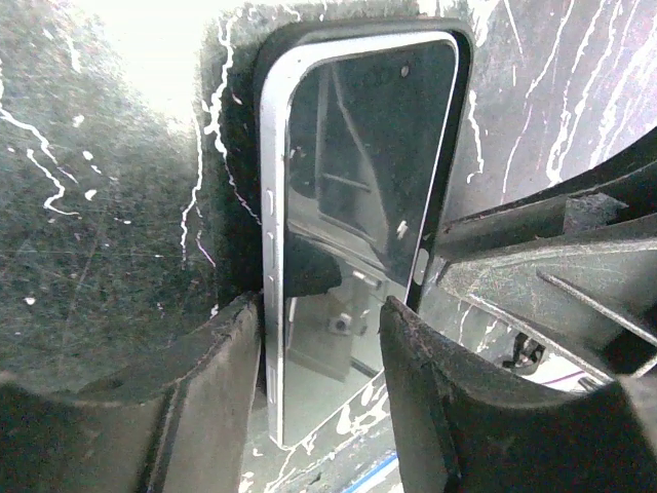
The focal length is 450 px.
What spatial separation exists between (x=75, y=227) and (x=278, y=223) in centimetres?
4.9

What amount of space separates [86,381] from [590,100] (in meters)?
0.263

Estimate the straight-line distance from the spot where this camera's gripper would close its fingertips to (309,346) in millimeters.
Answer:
21

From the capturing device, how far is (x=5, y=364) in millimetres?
106

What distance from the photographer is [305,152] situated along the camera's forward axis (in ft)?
0.371

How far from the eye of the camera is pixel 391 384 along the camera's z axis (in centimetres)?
12.5

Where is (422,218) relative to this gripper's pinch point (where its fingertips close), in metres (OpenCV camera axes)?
(0.040, -0.030, 0.024)

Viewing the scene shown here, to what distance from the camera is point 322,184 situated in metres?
0.124

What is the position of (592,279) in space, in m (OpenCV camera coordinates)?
(0.094, 0.012, 0.157)

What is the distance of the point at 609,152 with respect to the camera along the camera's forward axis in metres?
0.289

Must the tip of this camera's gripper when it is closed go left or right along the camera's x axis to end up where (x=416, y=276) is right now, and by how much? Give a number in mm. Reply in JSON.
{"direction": "right", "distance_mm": 42}

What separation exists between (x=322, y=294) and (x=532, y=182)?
15.2 centimetres

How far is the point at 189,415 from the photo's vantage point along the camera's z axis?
0.073 meters

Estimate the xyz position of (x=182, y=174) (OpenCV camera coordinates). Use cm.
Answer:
(-3.7, -1.8, 11.1)

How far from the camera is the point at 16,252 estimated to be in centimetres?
9.6

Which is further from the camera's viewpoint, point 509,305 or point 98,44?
point 509,305

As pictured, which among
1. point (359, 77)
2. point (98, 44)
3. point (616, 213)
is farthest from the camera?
point (616, 213)

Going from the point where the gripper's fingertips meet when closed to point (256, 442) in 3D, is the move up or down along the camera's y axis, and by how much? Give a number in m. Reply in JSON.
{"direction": "down", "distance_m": 0.067}

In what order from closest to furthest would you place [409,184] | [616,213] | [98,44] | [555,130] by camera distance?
[98,44], [409,184], [616,213], [555,130]

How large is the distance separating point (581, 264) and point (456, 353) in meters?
0.088

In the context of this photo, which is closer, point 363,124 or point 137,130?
point 137,130

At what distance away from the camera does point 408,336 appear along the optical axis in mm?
105

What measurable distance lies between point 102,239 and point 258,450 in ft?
0.440

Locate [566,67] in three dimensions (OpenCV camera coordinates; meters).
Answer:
(0.109, -0.082, 0.203)

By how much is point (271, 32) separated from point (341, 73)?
20 mm

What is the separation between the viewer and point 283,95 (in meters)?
0.100

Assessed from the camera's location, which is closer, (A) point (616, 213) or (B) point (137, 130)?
(B) point (137, 130)
